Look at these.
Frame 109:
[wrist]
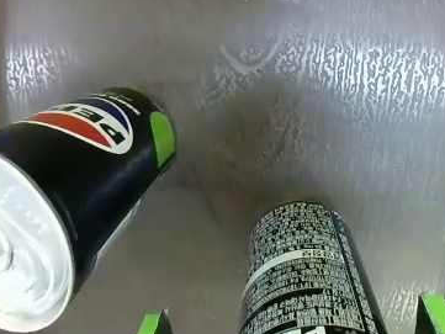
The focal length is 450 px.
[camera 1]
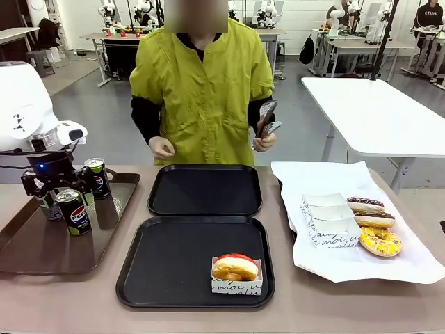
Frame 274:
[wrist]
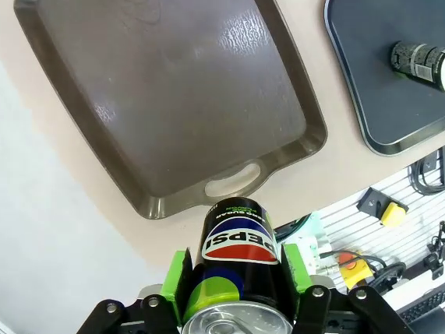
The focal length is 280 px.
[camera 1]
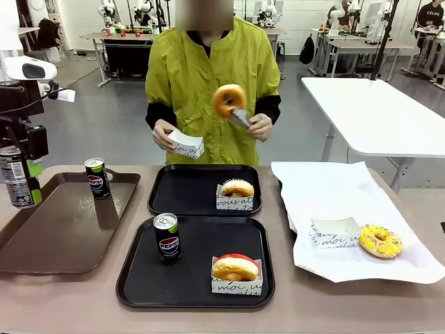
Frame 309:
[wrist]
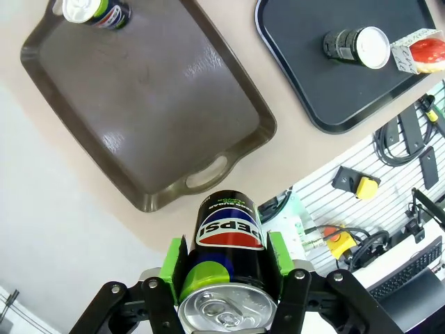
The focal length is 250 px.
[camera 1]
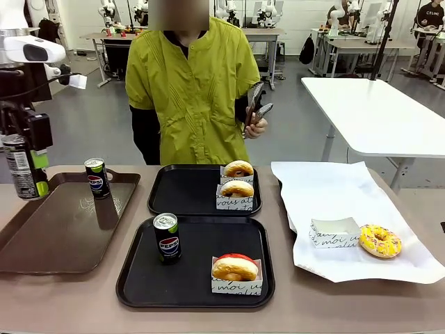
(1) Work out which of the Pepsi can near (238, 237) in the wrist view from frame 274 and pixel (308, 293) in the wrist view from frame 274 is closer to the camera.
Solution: Pixel (308, 293) in the wrist view from frame 274, it seems.
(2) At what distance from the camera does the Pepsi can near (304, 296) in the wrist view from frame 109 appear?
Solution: Its depth is about 13.1 centimetres.
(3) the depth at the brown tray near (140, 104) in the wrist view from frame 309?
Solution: Roughly 37.7 centimetres from the viewpoint.
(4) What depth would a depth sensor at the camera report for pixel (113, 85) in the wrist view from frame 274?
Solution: Its depth is about 33.5 centimetres.
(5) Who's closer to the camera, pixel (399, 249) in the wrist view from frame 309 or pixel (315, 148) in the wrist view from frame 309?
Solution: Looks like pixel (315, 148) in the wrist view from frame 309.
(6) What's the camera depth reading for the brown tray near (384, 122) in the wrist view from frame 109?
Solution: The brown tray near (384, 122) in the wrist view from frame 109 sits about 20.0 centimetres away.
